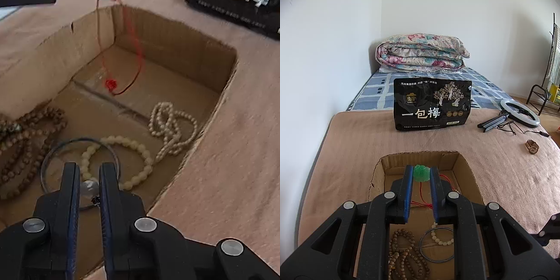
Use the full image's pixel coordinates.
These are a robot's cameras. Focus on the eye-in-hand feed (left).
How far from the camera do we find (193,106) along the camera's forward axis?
28.4cm

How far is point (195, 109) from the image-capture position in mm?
281

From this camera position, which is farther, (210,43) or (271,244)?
(210,43)

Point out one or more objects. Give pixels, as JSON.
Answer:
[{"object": "small pearl stud", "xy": [90, 185]}]

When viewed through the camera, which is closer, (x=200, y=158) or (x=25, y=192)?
(x=25, y=192)

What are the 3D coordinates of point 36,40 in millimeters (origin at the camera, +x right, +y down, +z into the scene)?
(-142, -136, 350)

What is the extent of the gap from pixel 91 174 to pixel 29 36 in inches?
9.53

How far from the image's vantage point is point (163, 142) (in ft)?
0.856

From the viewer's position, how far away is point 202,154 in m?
0.259

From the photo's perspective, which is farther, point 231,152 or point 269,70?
point 269,70

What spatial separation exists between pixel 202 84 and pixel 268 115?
0.083m

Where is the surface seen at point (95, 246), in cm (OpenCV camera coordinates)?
(-3.2, 8.4, 20.6)

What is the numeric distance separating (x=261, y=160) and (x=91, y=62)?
8.57 inches

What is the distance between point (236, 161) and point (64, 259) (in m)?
0.216

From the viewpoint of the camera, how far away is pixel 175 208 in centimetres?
22.9

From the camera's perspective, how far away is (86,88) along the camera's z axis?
0.294m

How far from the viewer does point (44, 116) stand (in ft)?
0.887

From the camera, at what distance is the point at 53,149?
0.823 ft
